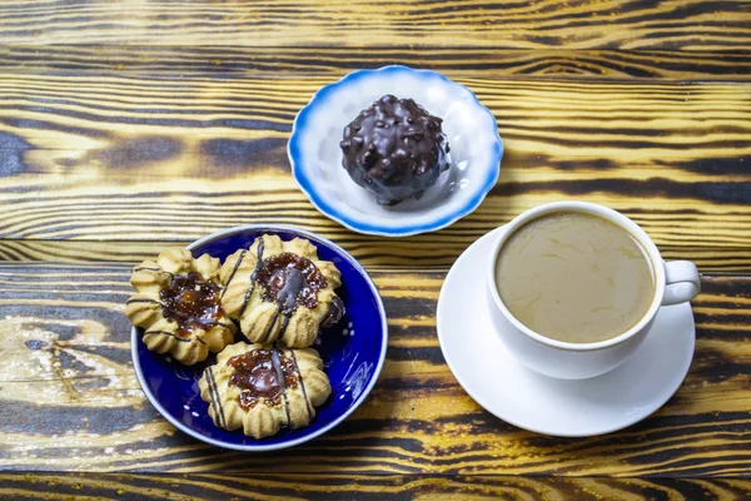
In reality, the chocolate glazed cake near (394, 149) is 7 centimeters wide.
The span of the blue ceramic plate near (336, 351) from edge to edge is 14 centimeters.
Tip to tip, the jam filled cookie near (264, 388) measures about 7 centimeters.
The white coffee cup near (597, 352) is approximately 9 centimeters in width.
To fit around the white saucer near (547, 392), the fingers should spread 13 centimeters.
